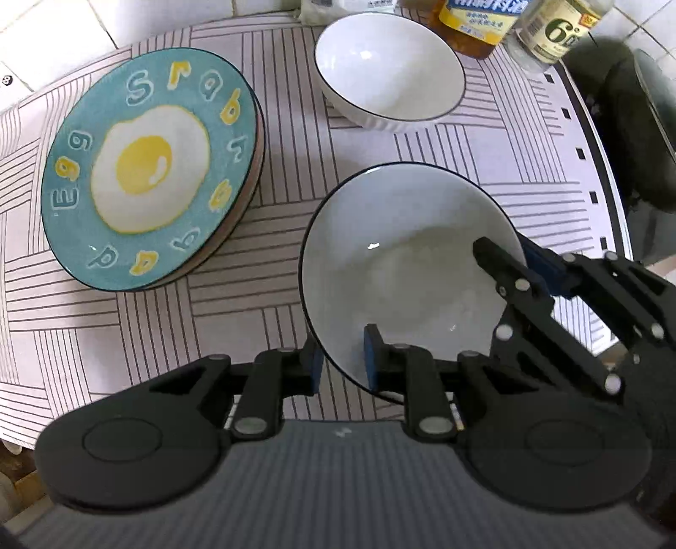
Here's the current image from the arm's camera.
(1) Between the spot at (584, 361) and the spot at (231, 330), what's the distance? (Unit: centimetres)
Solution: approximately 21.5 centimetres
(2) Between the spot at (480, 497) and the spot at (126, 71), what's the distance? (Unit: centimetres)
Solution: approximately 33.0 centimetres
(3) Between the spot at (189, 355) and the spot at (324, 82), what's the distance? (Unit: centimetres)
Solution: approximately 22.1 centimetres
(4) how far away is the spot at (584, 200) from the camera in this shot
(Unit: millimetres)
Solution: approximately 277 millimetres
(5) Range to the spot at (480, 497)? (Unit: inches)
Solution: approximately 1.5 inches
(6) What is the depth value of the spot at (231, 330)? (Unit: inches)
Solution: approximately 8.7 inches
